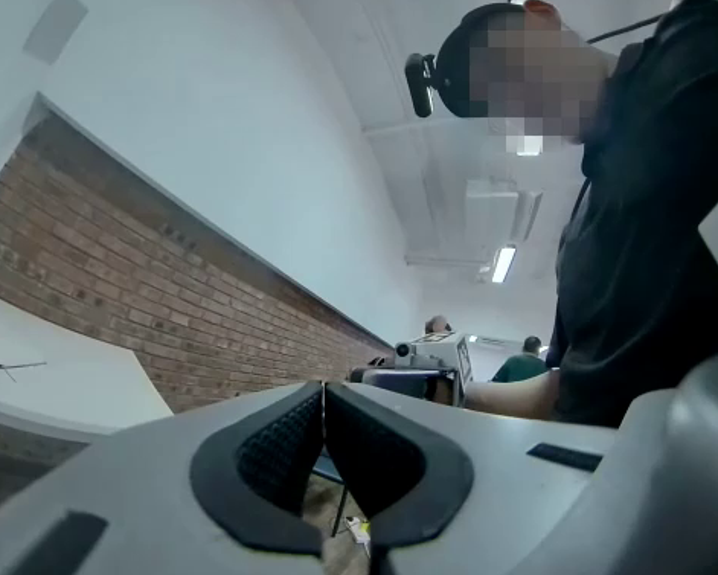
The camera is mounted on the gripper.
what's the real distance point x=514, y=301 to point x=509, y=232
Round it. 2.0 metres.
What's the distance between point x=491, y=310 and point x=154, y=112? Round it. 5.0 metres.
How far does point x=514, y=301 lie from the point of view of this shot? Round it. 4.0 metres.
I want to know how far point x=108, y=264 is from the camera. Round it. 0.6 metres.
